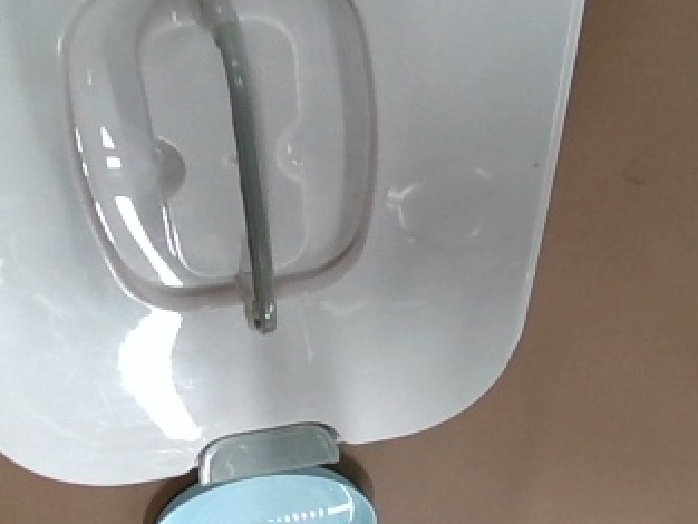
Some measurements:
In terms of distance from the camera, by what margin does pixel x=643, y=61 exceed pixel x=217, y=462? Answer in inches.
Relative to the camera, pixel x=643, y=61 is deeper than pixel x=217, y=462 by 4.1 in.
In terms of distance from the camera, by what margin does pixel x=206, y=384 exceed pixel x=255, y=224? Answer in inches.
Relative to the camera, pixel x=206, y=384 is deeper than pixel x=255, y=224 by 2.2 in.
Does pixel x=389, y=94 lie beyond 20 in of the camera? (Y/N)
N.
